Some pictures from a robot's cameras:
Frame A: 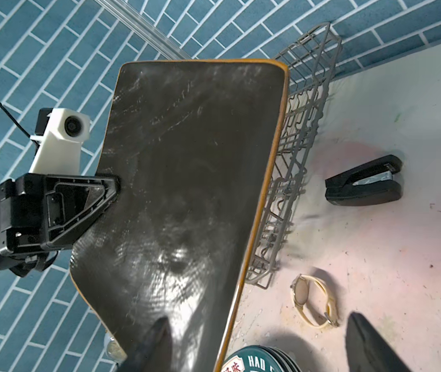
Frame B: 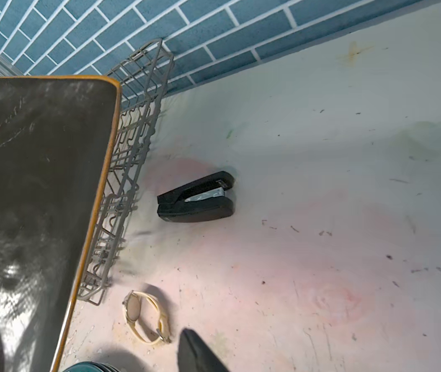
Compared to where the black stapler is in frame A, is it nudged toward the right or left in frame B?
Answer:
left
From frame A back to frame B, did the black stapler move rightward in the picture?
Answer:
no
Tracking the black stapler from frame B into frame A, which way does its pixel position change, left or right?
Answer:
right
